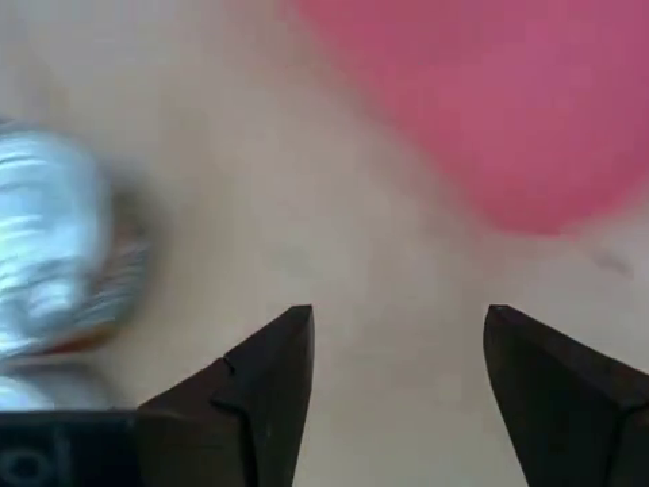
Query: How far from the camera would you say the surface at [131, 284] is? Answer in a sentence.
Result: It's about 169 mm away.
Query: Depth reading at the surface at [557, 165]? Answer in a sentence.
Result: The camera is 145 mm from the surface at [557, 165].
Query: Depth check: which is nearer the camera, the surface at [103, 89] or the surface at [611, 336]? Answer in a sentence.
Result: Pretty sure it's the surface at [611, 336].
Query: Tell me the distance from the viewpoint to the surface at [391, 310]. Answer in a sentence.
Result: It's 154 mm away.
